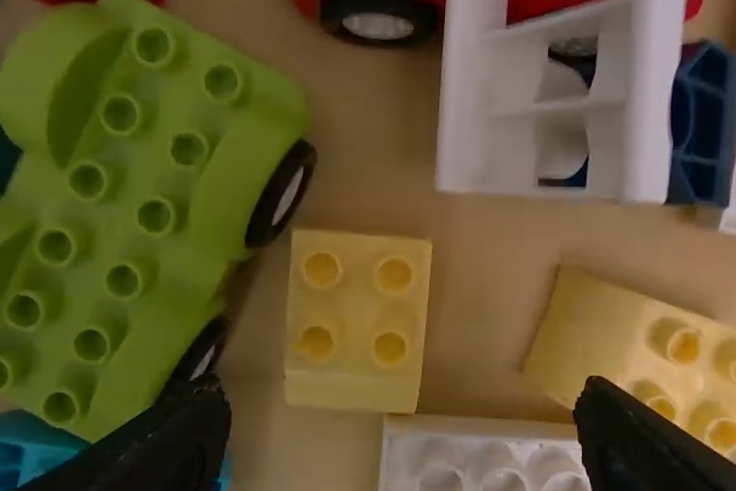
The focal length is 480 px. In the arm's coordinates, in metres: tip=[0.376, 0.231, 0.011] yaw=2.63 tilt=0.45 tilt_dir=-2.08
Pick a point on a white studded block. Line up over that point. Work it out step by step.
White studded block: pixel (485, 475)
Going straight down, the gripper lands at: (400, 378)
Gap right in the image: about 0.021 m
Gap up in the image: about -0.028 m
Image right, in the arm's axes = (cos(yaw), sin(yaw)) = (cos(2.63), sin(2.63)) = (-0.872, 0.490)
Image up, in the arm's axes = (-sin(yaw), cos(yaw)) = (-0.490, -0.872)
Move = gap right * image right + gap up * image up = 0.021 * (-0.872, 0.490) + (-0.028) * (-0.490, -0.872) = (-0.005, 0.035) m
Goal = tip + move = (0.376, 0.231) + (-0.005, 0.035) = (0.371, 0.266) m
Length of the move = sqrt((-0.005)^2 + 0.035^2) = 0.035 m
Lined up to begin with (within 0.02 m)? 0.035 >= 0.02, so no
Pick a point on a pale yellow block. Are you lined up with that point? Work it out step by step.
Pale yellow block: pixel (358, 321)
Going straight down, the gripper lands at: (400, 378)
Gap right in the image: about -0.010 m
Gap up in the image: about 0.013 m
Image right, in the arm's axes = (cos(yaw), sin(yaw)) = (cos(2.63), sin(2.63)) = (-0.872, 0.490)
Image up, in the arm's axes = (-sin(yaw), cos(yaw)) = (-0.490, -0.872)
Move = gap right * image right + gap up * image up = -0.010 * (-0.872, 0.490) + 0.013 * (-0.490, -0.872) = (0.002, -0.016) m
Goal = tip + move = (0.376, 0.231) + (0.002, -0.016) = (0.378, 0.215) m
Length of the move = sqrt(0.002^2 + (-0.016)^2) = 0.016 m
Lined up (within 0.02 m)? 0.016 < 0.02, so yes
